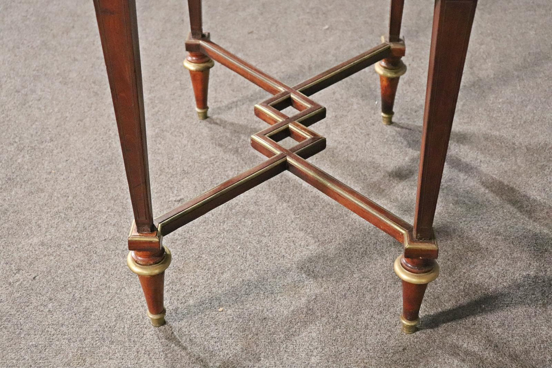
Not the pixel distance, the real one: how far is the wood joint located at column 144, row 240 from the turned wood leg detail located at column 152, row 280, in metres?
Best guess: 0.073 m.

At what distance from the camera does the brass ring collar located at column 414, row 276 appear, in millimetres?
1513 mm.

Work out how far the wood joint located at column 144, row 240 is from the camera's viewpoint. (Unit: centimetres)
Looks like 149.8 cm.

